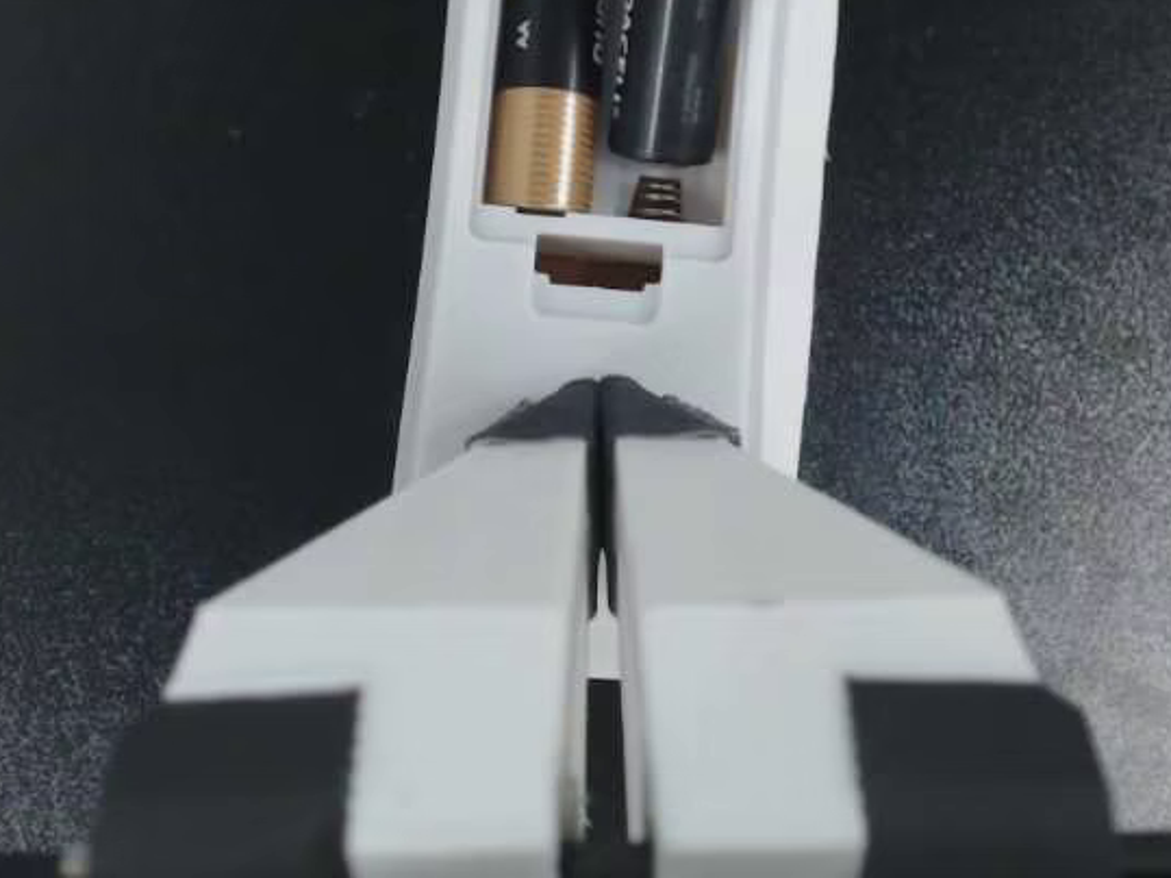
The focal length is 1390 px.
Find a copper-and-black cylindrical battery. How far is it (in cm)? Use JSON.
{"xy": [548, 68], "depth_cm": 17.0}
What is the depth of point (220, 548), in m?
0.20
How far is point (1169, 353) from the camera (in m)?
0.21
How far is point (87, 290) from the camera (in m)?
0.20
